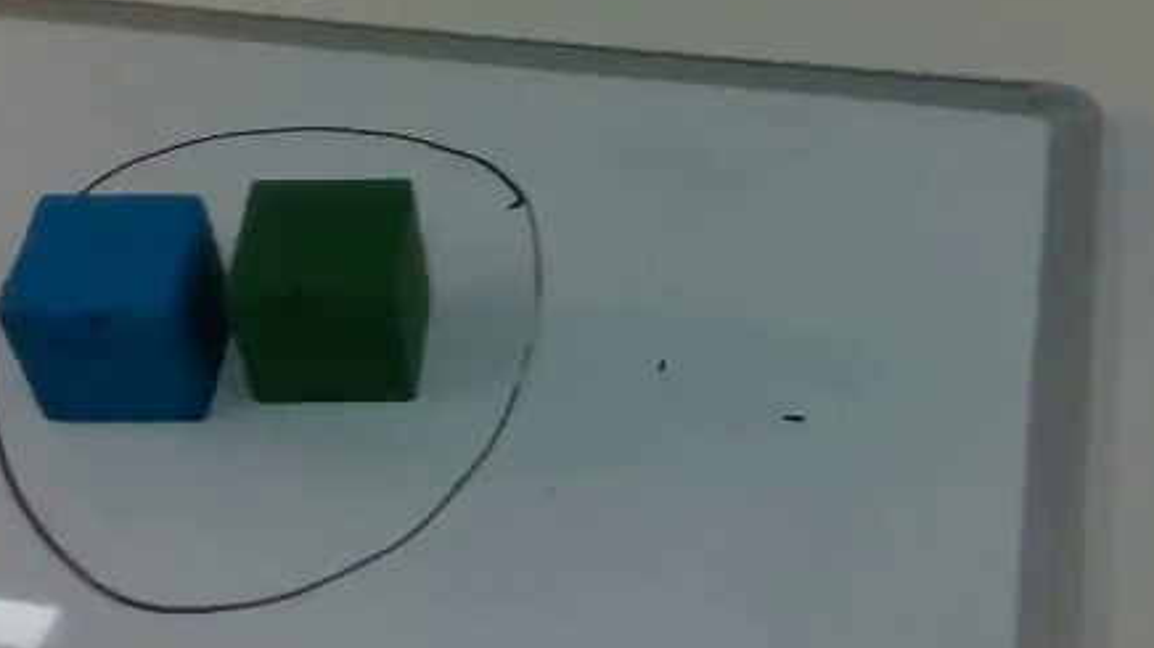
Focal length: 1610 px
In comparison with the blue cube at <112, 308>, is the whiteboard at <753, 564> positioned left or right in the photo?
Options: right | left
right
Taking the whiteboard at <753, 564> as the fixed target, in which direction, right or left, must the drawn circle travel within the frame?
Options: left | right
right
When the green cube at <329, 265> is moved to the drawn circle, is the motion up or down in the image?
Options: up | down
down
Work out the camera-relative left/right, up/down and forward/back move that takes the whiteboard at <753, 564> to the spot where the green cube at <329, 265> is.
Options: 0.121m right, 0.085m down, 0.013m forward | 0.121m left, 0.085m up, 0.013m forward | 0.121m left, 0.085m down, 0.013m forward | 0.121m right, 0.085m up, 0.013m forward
0.121m left, 0.085m up, 0.013m forward
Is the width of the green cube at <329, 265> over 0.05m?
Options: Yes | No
Yes
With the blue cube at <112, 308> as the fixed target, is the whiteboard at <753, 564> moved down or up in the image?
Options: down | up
up
